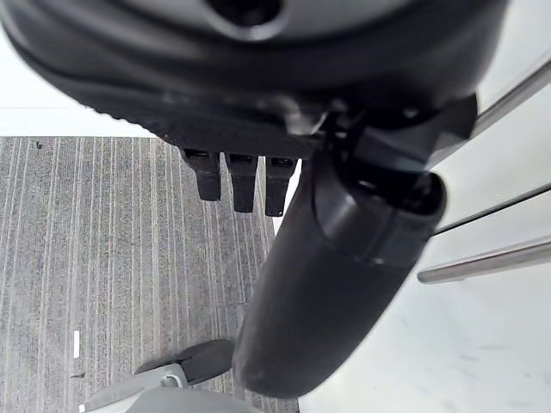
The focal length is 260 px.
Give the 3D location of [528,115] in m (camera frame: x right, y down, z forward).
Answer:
(0.099, -0.041, 0.106)

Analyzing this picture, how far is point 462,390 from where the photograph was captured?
16.0 centimetres

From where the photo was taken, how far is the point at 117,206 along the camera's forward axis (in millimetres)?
614

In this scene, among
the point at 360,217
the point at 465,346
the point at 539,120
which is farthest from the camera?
the point at 465,346

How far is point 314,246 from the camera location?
0.198 ft

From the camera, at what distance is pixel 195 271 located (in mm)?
614

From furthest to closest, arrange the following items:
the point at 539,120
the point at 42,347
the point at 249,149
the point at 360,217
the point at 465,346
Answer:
the point at 42,347 > the point at 465,346 > the point at 539,120 > the point at 249,149 > the point at 360,217

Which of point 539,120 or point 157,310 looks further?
point 157,310

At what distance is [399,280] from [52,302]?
710 millimetres

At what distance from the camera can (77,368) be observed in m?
0.513

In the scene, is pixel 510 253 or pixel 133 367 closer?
pixel 510 253

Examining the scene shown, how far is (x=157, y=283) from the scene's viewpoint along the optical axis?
0.588m

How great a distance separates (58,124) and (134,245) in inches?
13.23

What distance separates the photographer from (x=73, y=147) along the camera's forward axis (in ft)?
2.061

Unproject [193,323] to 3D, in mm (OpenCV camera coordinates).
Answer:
(-211, 241, 584)

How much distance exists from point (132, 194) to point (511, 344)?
0.706 metres

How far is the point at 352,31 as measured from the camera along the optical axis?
1.60 inches

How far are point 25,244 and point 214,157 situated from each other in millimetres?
689

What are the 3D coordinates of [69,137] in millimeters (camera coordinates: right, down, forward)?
(-530, -192, 633)

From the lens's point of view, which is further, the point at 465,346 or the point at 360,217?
the point at 465,346

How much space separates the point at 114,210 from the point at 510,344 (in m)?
0.708

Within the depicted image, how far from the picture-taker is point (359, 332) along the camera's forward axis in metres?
0.070

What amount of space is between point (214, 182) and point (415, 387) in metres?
0.221
